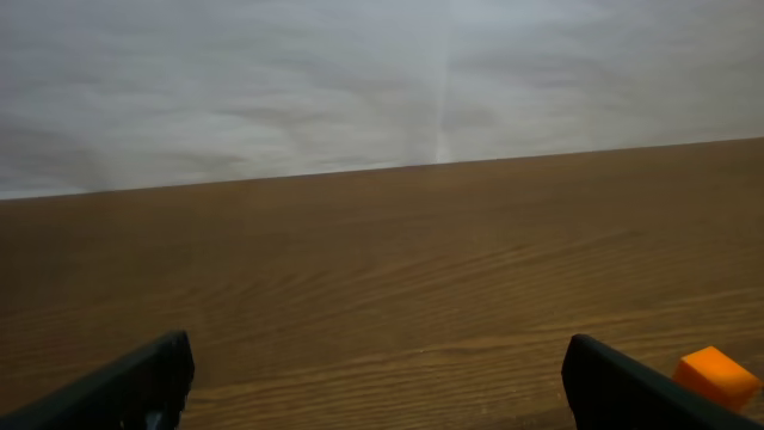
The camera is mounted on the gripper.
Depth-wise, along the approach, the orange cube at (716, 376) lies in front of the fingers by 9.6 cm.
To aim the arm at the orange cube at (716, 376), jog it 18.9 cm right and 10.4 cm down.
